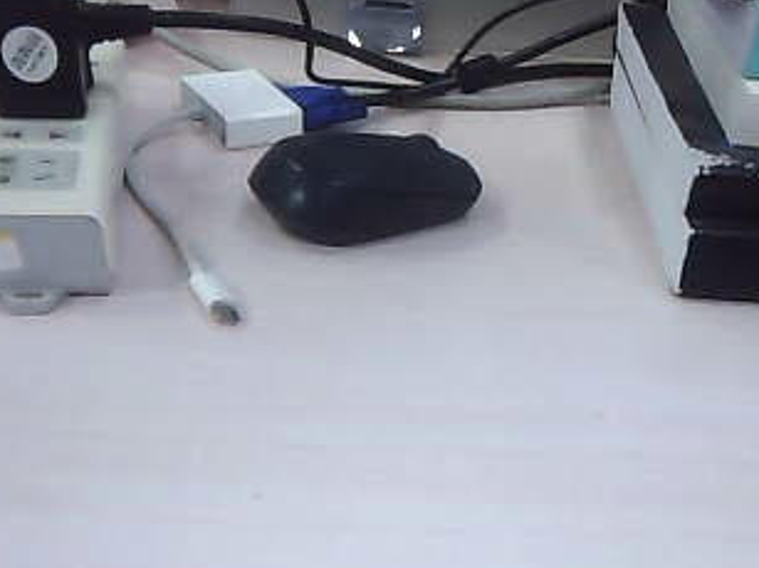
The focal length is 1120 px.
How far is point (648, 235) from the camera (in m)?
0.48
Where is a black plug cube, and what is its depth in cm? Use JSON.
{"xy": [38, 60], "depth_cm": 42.8}
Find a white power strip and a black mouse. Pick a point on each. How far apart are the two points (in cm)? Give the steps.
White power strip: at (30, 198), depth ≈ 38.4 cm
Black mouse: at (362, 186), depth ≈ 44.0 cm
Difference across the image ≈ 11.1 cm
Depth difference = 44.0 − 38.4 = 5.6 cm
Straight-line distance = √(difference across the image² + depth difference²) = √(11.1² + 5.6²) = 12.4 cm
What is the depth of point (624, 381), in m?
0.39
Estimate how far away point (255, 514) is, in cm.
31.6
